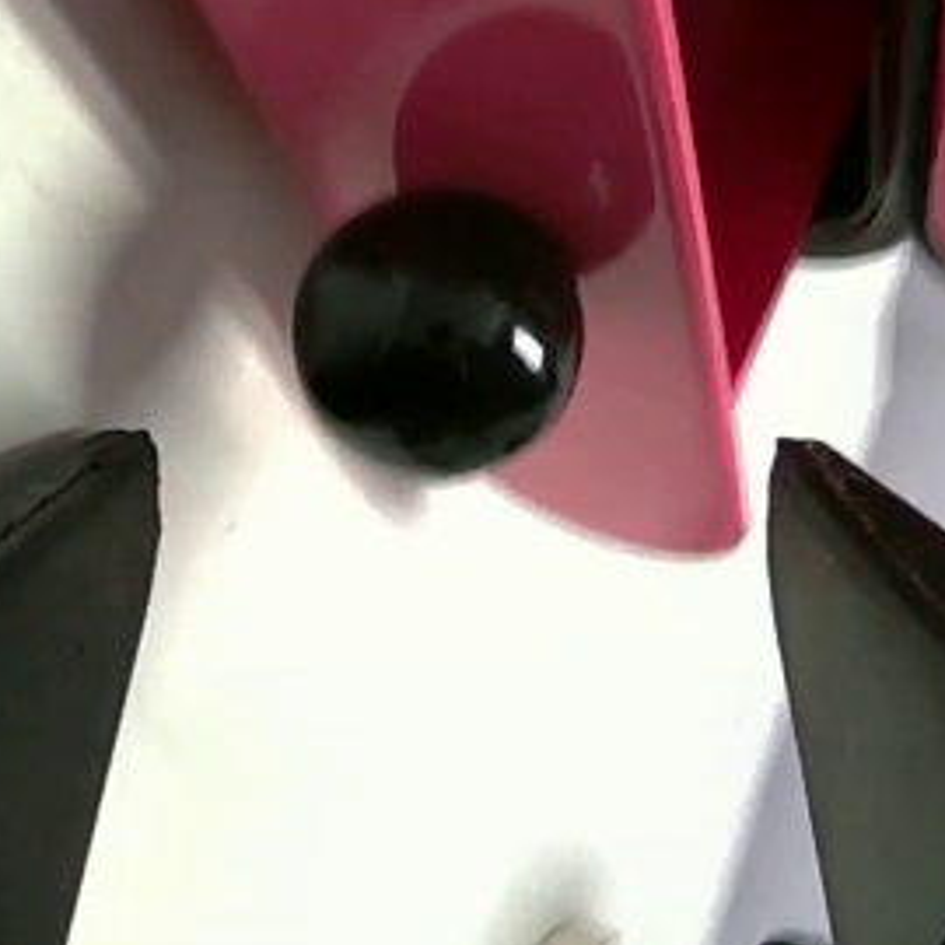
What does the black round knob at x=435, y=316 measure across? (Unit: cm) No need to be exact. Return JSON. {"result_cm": 3}
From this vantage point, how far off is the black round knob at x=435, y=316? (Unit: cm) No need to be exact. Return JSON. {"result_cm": 13}
